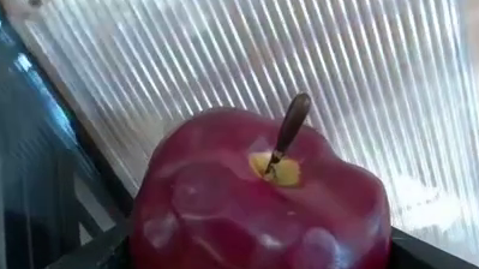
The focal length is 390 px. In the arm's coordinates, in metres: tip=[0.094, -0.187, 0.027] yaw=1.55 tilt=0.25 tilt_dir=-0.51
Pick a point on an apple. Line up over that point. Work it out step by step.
Apple: pixel (259, 246)
Spot straight below the gripper: (249, 235)
Error right in the picture ~ 0.002 m
Error up in the picture ~ 0.023 m, ignoring height (the point only appears below the landing spot because of the viewpoint)
Picture right, in the arm's axes = (cos(yaw), sin(yaw)) = (cos(1.55), sin(1.55)) = (0.021, 1.000)
Picture up, in the arm's axes = (-sin(yaw), cos(yaw)) = (-1.000, 0.021)
Move = error right * picture right + error up * picture up = 0.002 * (0.021, 1.000) + 0.023 * (-1.000, 0.021) = (-0.023, 0.002) m
New position = tip + move = (0.094, -0.187) + (-0.023, 0.002) = (0.071, -0.185) m
Distance to move = sqrt((-0.023)**2 + 0.002**2) = 0.023 m
Lined up before the move (within 0.02 m)? 0.023 >= 0.02, so no
